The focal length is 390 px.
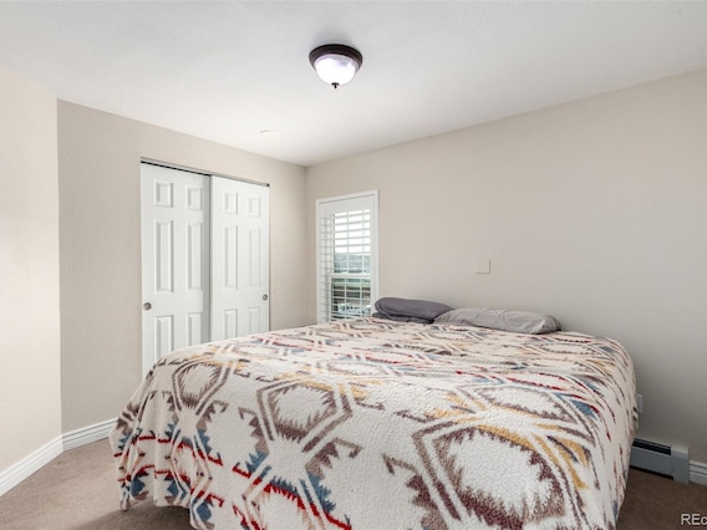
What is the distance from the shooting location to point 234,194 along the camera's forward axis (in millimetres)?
3783

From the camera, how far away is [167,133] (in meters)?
3.27

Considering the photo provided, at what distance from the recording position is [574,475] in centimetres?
92

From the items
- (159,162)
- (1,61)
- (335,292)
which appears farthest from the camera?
(335,292)

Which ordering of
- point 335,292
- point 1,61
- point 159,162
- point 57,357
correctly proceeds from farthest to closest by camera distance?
1. point 335,292
2. point 159,162
3. point 57,357
4. point 1,61

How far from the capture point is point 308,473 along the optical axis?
1230mm

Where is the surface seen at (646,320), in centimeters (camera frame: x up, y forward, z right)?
(-34, 235, 178)

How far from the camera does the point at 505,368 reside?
1.56 metres

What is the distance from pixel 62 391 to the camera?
8.89 feet

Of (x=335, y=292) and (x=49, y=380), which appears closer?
(x=49, y=380)

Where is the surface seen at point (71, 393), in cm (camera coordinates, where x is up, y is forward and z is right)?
(-88, 275, -192)

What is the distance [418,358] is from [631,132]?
6.61 ft

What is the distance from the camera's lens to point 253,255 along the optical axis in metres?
3.95

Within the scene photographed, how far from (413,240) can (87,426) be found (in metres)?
2.84

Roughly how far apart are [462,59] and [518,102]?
0.78m

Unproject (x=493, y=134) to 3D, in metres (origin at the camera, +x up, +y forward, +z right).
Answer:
(1.01, 3.02, 1.08)

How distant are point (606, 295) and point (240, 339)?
2285 mm

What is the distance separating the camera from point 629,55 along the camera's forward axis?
6.80ft

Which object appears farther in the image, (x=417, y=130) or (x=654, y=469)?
(x=417, y=130)

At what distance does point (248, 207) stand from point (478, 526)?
347 centimetres

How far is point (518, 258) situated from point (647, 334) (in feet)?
2.98

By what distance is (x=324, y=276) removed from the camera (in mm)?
4307
